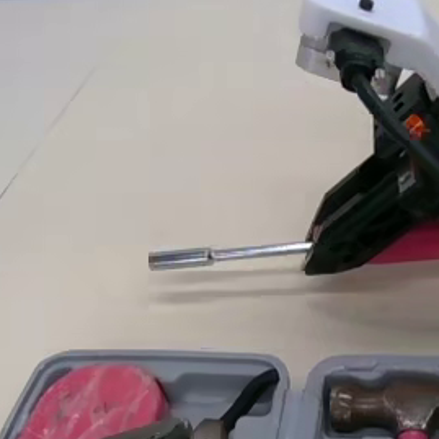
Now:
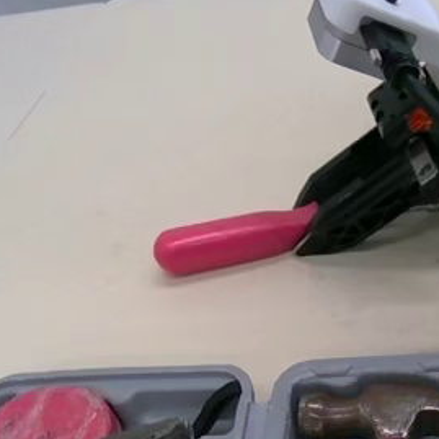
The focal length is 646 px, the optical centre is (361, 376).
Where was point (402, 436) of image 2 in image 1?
[421, 427]
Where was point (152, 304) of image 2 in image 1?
[193, 293]
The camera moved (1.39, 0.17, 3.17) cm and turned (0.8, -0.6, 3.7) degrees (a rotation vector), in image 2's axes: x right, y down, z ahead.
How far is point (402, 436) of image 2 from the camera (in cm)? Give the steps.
In image 1: (421, 427)
Lens distortion: small
Without the rotation = (421, 427) rotated by (-0.8, 0.6, -3.7) degrees = (431, 432)
Disparity in x = 431 − 402 = 29 px
Pixels from centre = 431 − 361 = 70 px
Depth = (focal length × move right − pixels from centre × move ahead) / disparity = (646 × 1.39 − 70 × 3.17) / 29 = (897.94 − 221.9) / 29 = 676.04 / 29 = 23.3 cm
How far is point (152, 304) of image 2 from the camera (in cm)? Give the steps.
In image 1: (193, 293)
Lens distortion: small
Without the rotation = (193, 293) rotated by (-0.8, 0.6, -3.7) degrees = (196, 313)
Disparity in x = 196 − 152 = 44 px
Pixels from centre = 196 − 361 = -165 px
Depth = (focal length × move right − pixels from centre × move ahead) / disparity = (646 × 1.39 − (-165) × 3.17) / 44 = (897.94 − (-523.05)) / 44 = 1420.99 / 44 = 32.3 cm
